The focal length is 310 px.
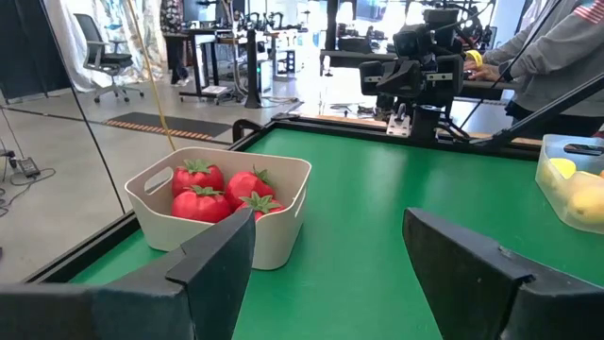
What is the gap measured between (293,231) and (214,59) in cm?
457.2

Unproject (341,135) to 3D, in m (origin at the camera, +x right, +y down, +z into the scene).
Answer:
(0.090, -0.093, 0.755)

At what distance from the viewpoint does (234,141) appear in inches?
29.48

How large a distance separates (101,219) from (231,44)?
3210 mm

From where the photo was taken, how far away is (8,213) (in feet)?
6.25

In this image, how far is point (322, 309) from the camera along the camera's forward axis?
0.30m

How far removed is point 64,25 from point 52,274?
16.378ft

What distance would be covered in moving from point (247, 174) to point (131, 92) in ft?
17.06

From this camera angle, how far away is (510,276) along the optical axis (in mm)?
61

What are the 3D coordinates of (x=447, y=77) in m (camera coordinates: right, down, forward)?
(0.230, -0.153, 0.488)

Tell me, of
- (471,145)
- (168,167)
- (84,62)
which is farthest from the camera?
(84,62)

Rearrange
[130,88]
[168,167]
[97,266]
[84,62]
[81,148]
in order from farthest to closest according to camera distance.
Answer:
[130,88]
[84,62]
[81,148]
[168,167]
[97,266]

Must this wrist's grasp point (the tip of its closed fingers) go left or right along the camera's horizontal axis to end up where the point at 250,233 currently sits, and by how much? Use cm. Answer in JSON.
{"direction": "left", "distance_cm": 2.7}

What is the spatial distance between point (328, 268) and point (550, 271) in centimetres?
29.8

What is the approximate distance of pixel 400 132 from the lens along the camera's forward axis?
0.73 m

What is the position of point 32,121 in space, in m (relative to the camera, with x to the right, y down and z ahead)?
(-3.170, -0.605, 3.524)

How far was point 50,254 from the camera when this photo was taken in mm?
1589

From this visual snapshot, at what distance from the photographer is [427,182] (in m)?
0.54

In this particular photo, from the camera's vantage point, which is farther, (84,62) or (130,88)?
(130,88)

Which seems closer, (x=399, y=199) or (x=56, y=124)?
(x=399, y=199)

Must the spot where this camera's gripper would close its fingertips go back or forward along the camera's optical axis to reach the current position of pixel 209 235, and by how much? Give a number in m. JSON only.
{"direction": "back", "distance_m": 0.028}

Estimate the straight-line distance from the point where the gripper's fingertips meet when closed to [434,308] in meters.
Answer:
0.04

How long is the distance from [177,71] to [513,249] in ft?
16.02

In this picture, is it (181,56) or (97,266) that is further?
(181,56)

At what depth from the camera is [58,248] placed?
64.06 inches

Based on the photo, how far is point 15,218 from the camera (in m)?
1.87

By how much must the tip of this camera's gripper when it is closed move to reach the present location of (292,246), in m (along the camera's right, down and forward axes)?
(-0.025, 0.068, 0.255)
